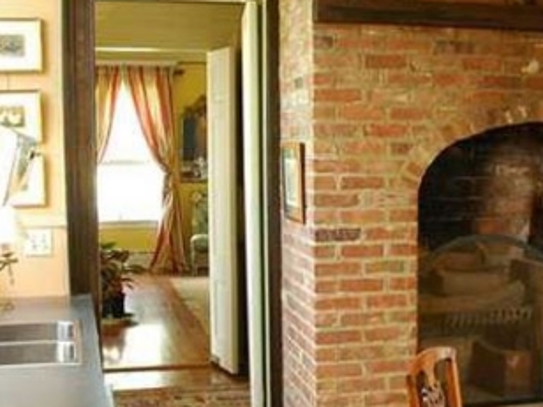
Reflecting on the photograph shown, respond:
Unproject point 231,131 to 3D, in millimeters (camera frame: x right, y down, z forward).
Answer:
(-239, -444, 5694)

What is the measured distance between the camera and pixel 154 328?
25.2ft

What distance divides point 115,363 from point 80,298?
264 centimetres

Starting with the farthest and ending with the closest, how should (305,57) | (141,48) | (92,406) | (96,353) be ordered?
(141,48), (305,57), (96,353), (92,406)

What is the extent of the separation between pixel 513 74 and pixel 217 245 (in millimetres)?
2625

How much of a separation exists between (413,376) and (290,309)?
1.37 m

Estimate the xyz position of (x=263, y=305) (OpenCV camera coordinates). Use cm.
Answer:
(-3, 47, 421)

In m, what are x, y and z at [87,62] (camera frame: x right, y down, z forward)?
(-0.77, -0.59, 3.97)

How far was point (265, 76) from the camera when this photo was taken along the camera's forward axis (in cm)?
411

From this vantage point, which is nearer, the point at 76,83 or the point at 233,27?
the point at 76,83

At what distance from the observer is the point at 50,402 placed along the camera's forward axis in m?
2.44

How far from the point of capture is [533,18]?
365cm

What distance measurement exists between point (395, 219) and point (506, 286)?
0.71 m

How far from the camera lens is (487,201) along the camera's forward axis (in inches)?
158

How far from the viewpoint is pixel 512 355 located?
3930mm

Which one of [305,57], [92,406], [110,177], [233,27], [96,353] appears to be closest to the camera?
[92,406]

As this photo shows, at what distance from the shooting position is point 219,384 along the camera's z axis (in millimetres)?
5753

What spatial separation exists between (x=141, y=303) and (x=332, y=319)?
5.56 m

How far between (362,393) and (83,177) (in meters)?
1.50

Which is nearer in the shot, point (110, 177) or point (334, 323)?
point (334, 323)

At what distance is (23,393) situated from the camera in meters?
2.56

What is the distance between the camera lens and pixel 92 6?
397 centimetres
